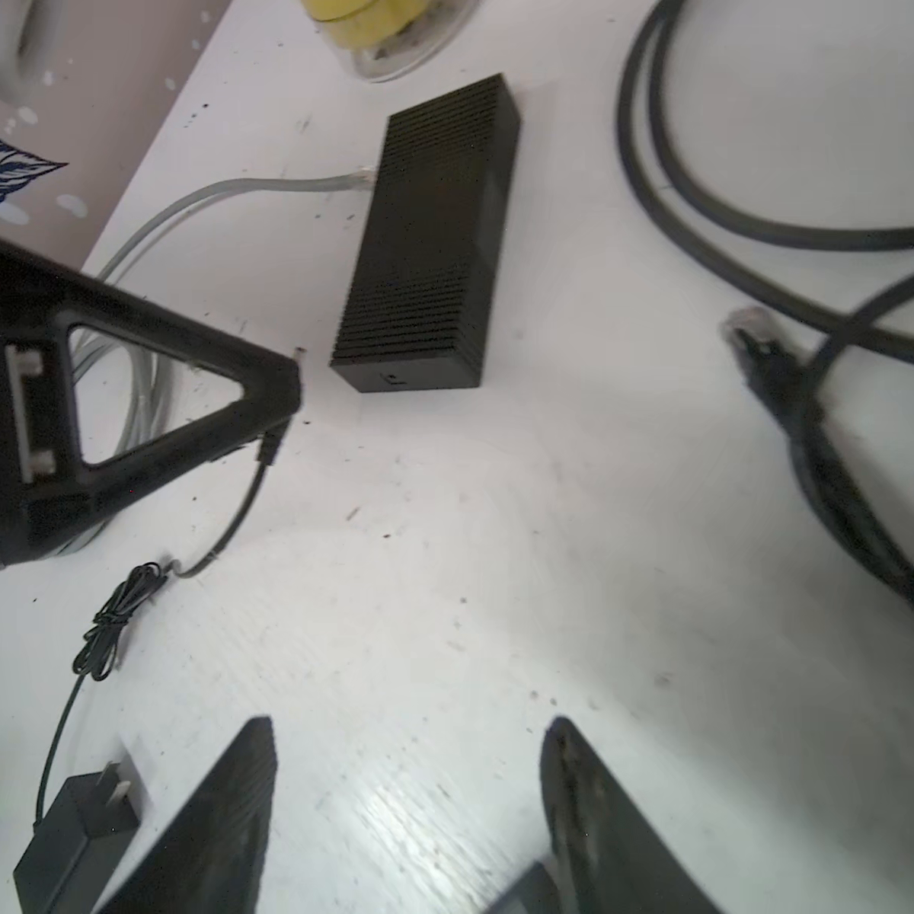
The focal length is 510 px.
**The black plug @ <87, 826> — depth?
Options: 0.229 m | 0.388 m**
0.229 m

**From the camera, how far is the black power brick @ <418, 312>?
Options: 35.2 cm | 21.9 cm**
21.9 cm

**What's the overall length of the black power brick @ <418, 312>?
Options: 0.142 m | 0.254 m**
0.142 m

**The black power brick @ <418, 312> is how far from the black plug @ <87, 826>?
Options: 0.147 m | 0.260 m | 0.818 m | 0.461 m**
0.260 m

